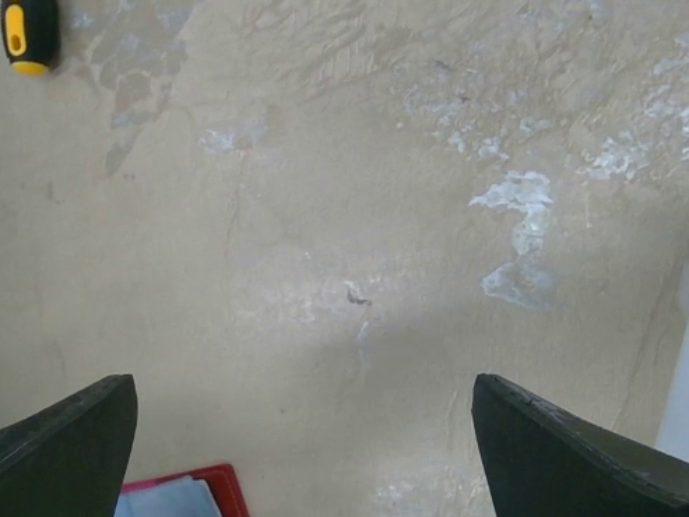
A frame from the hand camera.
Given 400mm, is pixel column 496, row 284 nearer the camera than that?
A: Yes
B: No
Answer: A: Yes
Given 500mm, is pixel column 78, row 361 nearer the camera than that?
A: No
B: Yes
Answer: B: Yes
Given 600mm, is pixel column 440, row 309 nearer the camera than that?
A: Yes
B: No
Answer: A: Yes
